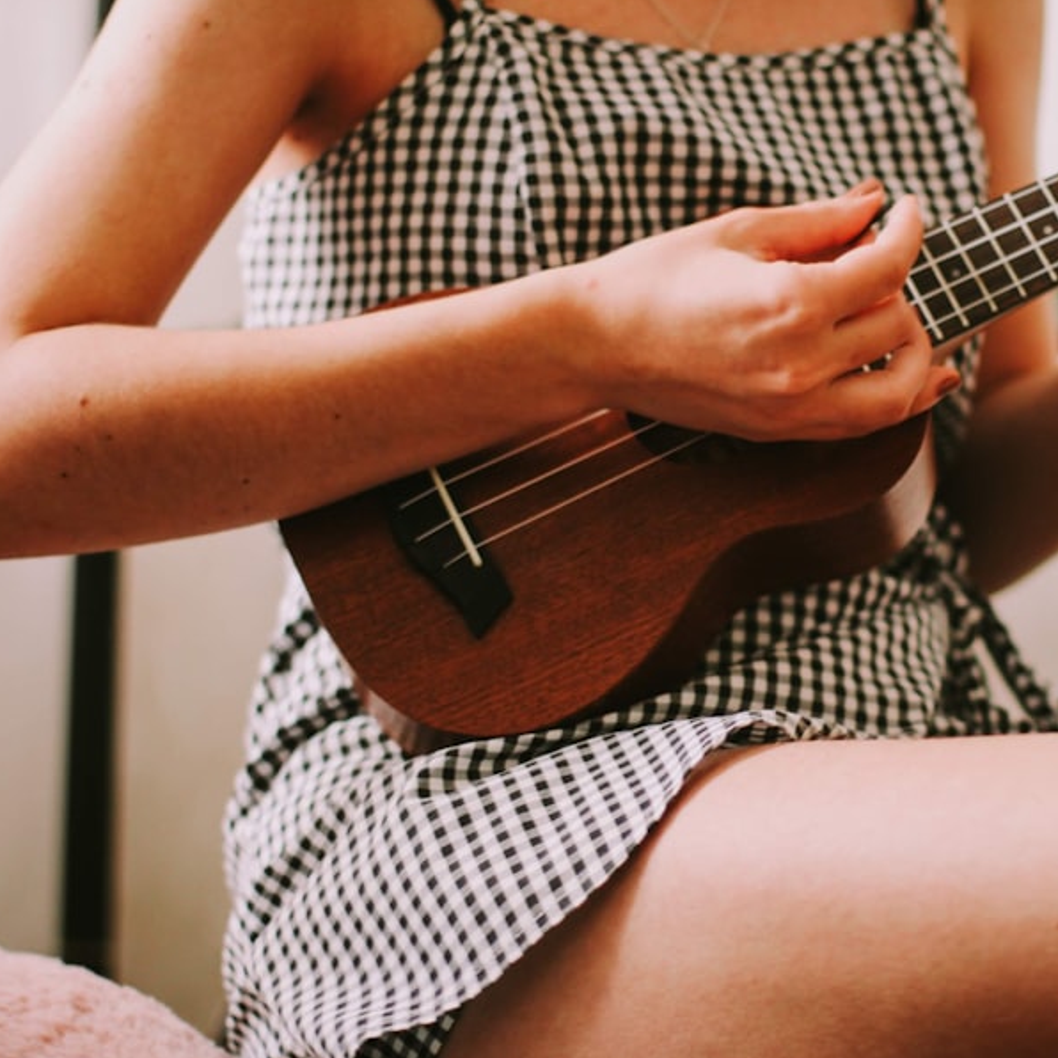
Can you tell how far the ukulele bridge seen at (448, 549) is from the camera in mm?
734 mm
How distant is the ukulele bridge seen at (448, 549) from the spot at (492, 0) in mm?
221 mm
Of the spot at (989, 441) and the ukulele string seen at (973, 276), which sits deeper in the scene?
the spot at (989, 441)
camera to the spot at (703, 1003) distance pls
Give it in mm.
616 mm
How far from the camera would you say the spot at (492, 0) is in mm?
795 mm
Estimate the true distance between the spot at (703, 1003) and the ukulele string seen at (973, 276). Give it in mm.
316 mm
